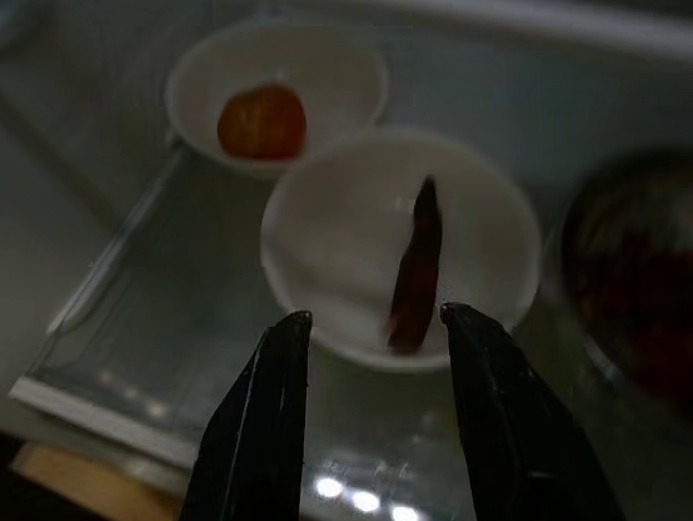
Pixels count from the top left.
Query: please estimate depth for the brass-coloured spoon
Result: no brass-coloured spoon in this image
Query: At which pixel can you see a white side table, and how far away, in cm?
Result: not in this picture
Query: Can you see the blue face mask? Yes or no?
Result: no
